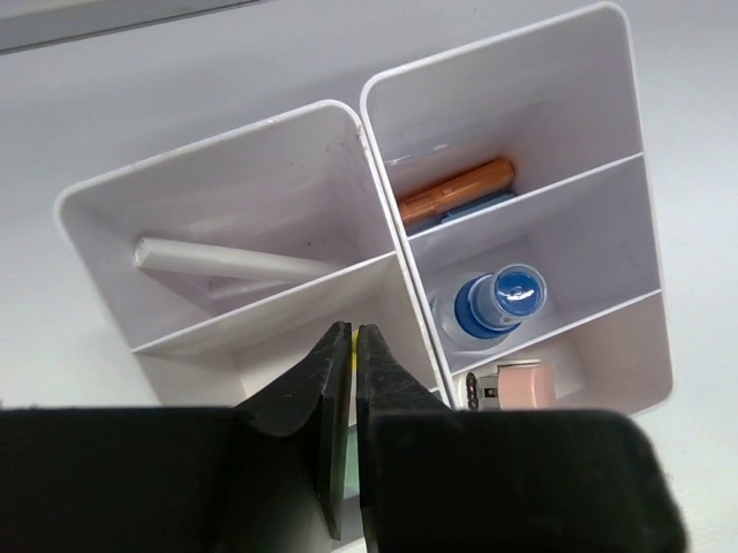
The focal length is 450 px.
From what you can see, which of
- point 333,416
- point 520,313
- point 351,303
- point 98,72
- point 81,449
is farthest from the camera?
point 98,72

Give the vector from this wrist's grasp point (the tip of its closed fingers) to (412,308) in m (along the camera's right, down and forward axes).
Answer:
(0.020, -0.007, 0.010)

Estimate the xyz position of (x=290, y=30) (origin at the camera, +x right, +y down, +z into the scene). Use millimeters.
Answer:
(-53, -163, 289)

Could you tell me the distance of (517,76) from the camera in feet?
0.551

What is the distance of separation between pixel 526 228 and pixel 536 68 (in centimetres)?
9.1

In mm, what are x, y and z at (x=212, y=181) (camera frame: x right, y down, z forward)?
(-55, -35, 155)

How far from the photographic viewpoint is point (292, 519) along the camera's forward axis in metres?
0.064

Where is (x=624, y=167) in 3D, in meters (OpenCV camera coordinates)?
(0.095, -0.043, 0.168)

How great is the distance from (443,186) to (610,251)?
92mm

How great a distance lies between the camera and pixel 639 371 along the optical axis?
0.673ft

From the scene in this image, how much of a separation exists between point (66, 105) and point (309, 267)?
0.641 ft

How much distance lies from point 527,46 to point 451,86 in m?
0.028

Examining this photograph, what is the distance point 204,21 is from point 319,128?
205mm

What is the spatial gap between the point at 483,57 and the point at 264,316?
12.0 cm

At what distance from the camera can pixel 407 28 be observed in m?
0.293

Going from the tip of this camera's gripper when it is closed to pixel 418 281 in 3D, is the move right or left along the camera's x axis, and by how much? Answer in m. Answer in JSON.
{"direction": "right", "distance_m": 0.022}

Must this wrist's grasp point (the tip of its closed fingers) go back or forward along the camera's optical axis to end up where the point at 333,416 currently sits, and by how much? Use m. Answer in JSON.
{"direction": "back", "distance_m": 0.054}

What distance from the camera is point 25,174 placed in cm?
26.7

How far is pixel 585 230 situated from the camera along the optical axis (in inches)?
8.20

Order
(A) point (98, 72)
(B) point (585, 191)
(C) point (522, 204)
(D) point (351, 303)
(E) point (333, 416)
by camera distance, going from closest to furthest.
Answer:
(E) point (333, 416), (C) point (522, 204), (B) point (585, 191), (D) point (351, 303), (A) point (98, 72)

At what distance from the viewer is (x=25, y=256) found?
260 millimetres

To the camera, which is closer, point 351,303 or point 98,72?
point 351,303

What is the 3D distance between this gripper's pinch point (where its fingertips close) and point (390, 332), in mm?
96

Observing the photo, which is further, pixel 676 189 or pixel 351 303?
pixel 676 189

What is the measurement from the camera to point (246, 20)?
289 millimetres

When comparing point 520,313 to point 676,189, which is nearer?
point 520,313

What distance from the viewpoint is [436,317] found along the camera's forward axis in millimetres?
182
